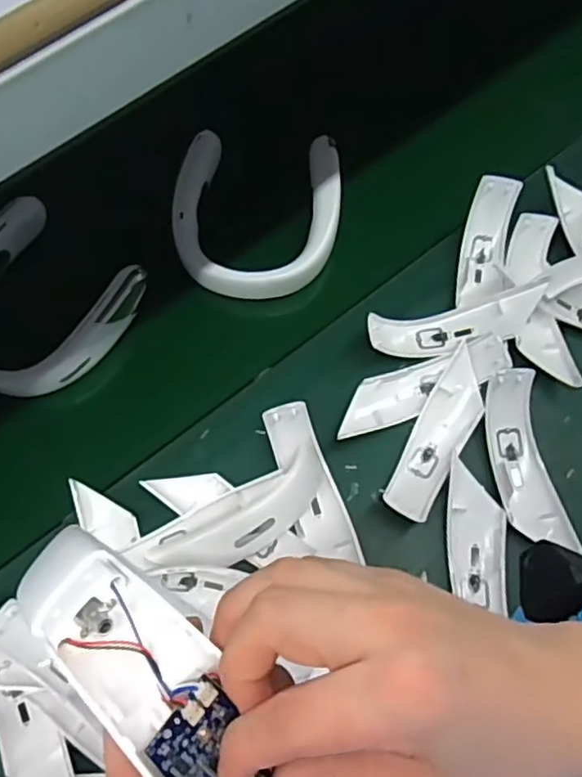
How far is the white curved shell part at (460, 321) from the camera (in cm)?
62.7
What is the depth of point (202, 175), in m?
0.68
